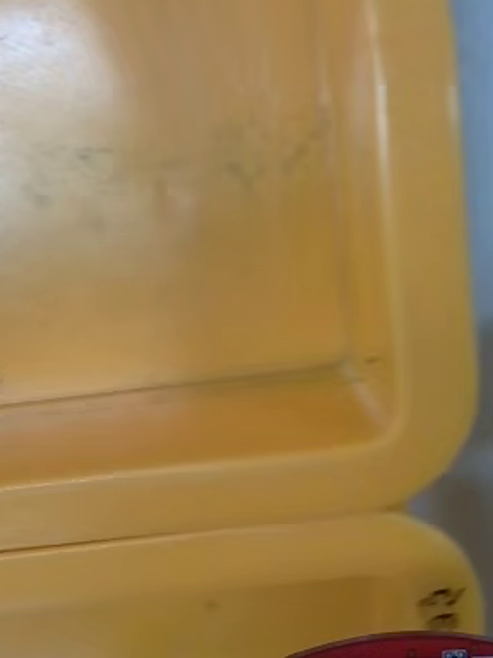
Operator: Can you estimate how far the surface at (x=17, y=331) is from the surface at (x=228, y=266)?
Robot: 66 millimetres
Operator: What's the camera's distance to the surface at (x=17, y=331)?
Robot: 205 millimetres
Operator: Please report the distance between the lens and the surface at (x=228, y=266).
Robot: 199 millimetres
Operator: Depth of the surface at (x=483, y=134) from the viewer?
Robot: 193 millimetres
